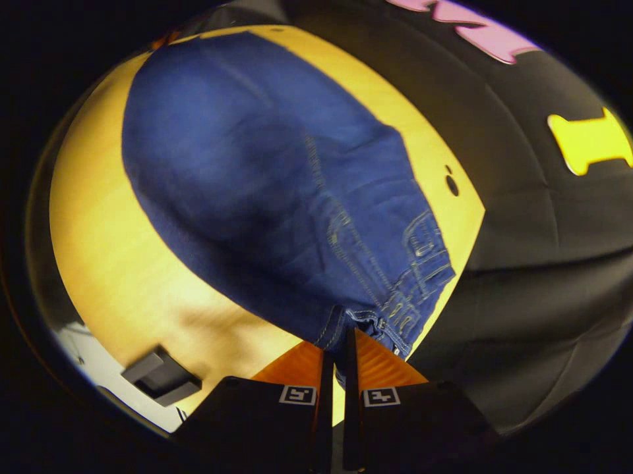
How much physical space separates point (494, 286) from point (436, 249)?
1.260 ft

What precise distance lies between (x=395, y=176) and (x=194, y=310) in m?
0.289

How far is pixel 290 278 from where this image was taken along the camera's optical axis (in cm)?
16.6

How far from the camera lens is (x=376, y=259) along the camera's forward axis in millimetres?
207

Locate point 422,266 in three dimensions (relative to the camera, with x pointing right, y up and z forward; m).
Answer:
(0.137, -0.043, 0.246)

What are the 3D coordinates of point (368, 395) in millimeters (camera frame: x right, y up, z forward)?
(17, -64, 53)

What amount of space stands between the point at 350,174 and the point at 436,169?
0.244 m

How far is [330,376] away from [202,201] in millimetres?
164

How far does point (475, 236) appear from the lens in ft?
1.171

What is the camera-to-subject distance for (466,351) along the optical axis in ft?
1.201

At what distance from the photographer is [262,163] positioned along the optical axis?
17.9cm

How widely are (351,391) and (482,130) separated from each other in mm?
533

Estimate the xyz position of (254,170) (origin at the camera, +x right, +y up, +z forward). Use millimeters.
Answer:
(-56, 67, 175)

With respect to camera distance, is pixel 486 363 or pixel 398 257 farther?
pixel 486 363

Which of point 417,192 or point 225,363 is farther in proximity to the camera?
point 417,192

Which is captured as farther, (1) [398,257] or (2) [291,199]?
(1) [398,257]

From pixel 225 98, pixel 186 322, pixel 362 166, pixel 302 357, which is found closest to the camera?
pixel 302 357

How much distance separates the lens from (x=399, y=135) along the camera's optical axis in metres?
0.278

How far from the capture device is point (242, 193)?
0.168 metres

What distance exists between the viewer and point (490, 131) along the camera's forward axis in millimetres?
281

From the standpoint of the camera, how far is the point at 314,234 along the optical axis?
182mm

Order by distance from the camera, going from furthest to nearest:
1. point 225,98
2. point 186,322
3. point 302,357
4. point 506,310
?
point 506,310 > point 225,98 > point 186,322 > point 302,357

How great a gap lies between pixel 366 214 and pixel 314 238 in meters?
0.076
